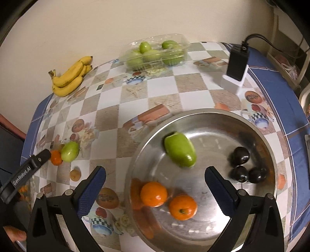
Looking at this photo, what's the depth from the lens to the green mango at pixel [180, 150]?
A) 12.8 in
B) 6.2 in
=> B
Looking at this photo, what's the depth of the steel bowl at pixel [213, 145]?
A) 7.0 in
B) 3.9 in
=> A
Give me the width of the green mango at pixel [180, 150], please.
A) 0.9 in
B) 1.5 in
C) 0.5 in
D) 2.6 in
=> B
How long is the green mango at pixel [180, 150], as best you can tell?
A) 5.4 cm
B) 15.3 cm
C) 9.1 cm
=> A
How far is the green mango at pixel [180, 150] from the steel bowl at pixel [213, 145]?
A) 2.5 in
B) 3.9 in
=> A
